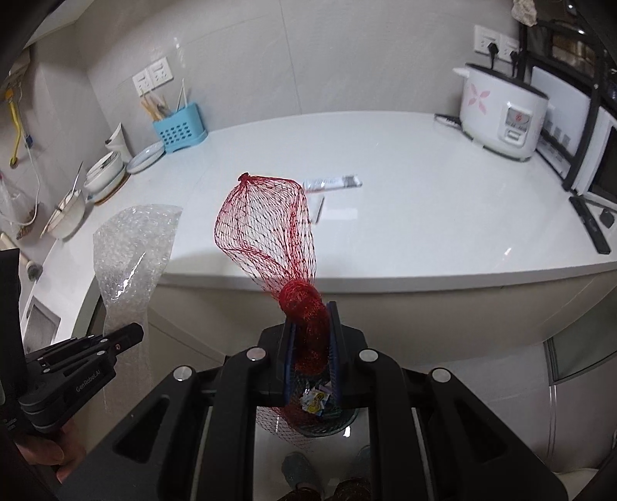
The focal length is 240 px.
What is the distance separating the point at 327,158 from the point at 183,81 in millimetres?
565

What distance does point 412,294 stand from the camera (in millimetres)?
333

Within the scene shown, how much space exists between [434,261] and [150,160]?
839 mm

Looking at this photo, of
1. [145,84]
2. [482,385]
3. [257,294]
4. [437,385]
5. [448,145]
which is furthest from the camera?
[482,385]

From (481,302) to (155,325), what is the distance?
81.9cm

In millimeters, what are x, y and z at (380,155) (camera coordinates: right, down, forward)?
(132, -191, 434)

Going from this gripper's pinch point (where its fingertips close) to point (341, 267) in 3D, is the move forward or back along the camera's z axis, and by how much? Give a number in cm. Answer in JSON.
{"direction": "forward", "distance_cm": 16.0}

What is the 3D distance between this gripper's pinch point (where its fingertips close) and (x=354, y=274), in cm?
15.9

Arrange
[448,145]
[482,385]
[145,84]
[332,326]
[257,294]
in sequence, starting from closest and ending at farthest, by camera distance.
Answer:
[332,326] < [257,294] < [448,145] < [145,84] < [482,385]

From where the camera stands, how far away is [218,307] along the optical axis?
45.1cm

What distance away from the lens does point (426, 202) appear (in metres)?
0.339

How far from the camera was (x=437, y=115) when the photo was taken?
0.549m

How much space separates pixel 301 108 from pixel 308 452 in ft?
4.174

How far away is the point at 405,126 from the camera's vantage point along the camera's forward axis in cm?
51.2

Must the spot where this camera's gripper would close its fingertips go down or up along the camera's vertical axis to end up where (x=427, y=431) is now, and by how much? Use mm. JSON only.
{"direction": "down", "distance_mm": 17}

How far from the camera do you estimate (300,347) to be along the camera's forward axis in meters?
0.106

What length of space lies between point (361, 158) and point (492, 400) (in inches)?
45.94

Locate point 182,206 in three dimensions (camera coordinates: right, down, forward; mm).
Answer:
(-270, -92, 428)

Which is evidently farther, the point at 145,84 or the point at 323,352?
the point at 145,84

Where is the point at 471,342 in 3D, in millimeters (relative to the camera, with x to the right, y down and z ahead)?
(484, 283, 579)

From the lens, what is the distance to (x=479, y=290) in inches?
12.26

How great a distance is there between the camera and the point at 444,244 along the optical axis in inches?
11.31

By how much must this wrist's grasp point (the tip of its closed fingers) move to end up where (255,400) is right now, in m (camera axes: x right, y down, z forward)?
(-0.019, 0.010, -0.067)

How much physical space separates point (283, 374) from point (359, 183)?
0.359 meters

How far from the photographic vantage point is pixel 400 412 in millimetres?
48
